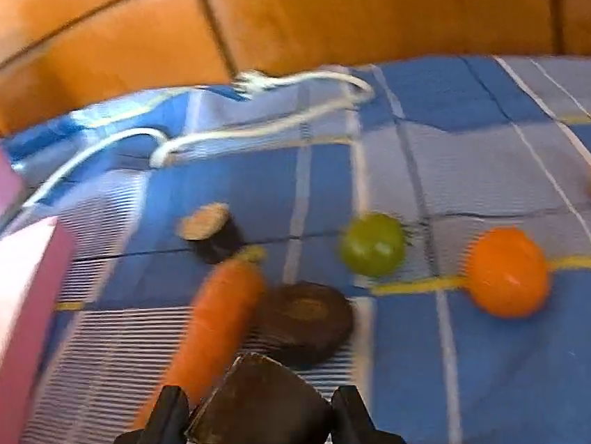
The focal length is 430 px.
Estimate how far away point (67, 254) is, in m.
0.298
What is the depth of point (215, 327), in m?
0.193
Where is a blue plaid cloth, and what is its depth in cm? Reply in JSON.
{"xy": [578, 381], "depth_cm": 13.4}
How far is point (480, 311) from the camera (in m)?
0.178
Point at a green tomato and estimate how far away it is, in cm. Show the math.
Position in the image: (373, 243)
Opposite edges: (341, 236), (405, 252)
Apparent size = √((405 - 341)² + (252 - 236)²) = 66 px
Actual size ≈ 3.2 cm
Distance from the camera = focal length × actual size / apparent size = 430 × 3.2 / 66 = 20.8 cm
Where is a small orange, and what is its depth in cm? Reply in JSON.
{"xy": [505, 265], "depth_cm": 15.9}
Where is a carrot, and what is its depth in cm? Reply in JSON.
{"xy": [223, 309], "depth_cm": 19.7}
